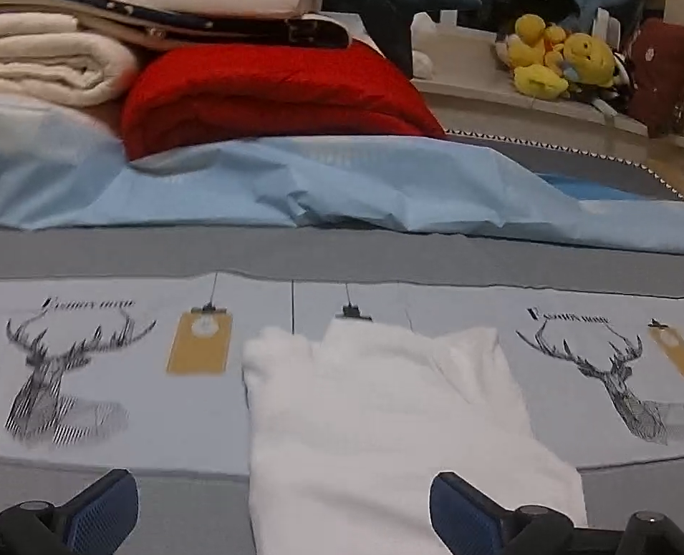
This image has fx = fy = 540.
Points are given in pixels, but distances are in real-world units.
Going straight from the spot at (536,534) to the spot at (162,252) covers 70.7 centimetres.
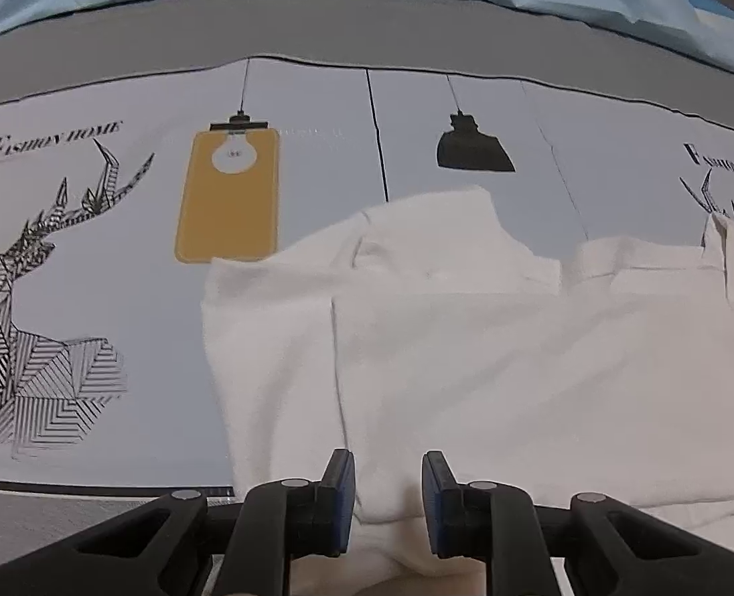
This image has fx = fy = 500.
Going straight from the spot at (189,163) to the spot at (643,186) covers 34.3 centimetres.
